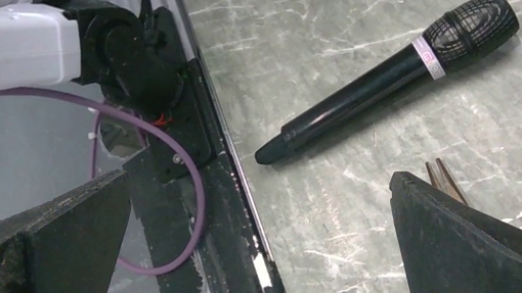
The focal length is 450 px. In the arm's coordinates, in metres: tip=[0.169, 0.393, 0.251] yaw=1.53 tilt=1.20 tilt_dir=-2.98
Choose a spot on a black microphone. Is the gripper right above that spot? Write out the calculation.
Black microphone: at (470, 32)
Spot straight below the gripper: (404, 222)
Offset right in the image ≈ 0.066 m
Offset up in the image ≈ 0.133 m
Image right, in the arm's axes = (cos(yaw), sin(yaw)) = (cos(1.53), sin(1.53)) = (0.041, 0.999)
Image up, in the arm's axes = (-sin(yaw), cos(yaw)) = (-0.999, 0.041)
Move = offset right · image right + offset up · image up = 0.066 · (0.041, 0.999) + 0.133 · (-0.999, 0.041) = (-0.130, 0.071) m
Goal = tip + move = (0.169, 0.393) + (-0.130, 0.071) = (0.039, 0.464) m
Distance to move = √((-0.130)² + 0.071²) = 0.148 m
Lined up (within 0.02 m)? 0.148 ≥ 0.02, so no
